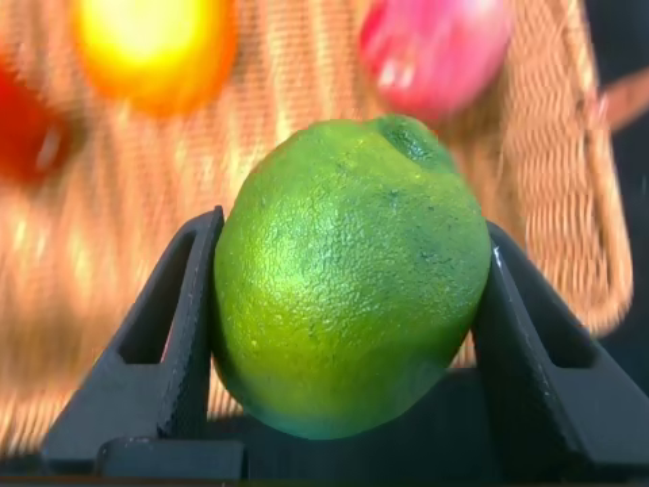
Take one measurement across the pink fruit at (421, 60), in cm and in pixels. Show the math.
True size ≈ 6.8 cm
Edge pixels: (361, 60), (503, 60)
Size in the image = 503 - 361 = 142 px
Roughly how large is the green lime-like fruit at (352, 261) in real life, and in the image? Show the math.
True size ≈ 7.7 cm
Edge pixels: (285, 430), (409, 119)
Size in the image = sqrt((409 - 285)^2 + (430 - 119)^2) = 335 px
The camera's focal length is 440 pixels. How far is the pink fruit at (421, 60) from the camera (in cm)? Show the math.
Distance = focal length * true size / size in the image = 440 * 6.8 / 142 = 21.1 cm
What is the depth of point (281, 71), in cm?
24.6
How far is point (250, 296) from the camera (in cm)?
9.1
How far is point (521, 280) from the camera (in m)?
0.10
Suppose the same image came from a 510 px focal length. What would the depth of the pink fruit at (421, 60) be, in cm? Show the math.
Distance = focal length * true size / size in the image = 510 * 6.8 / 142 = 24.4 cm
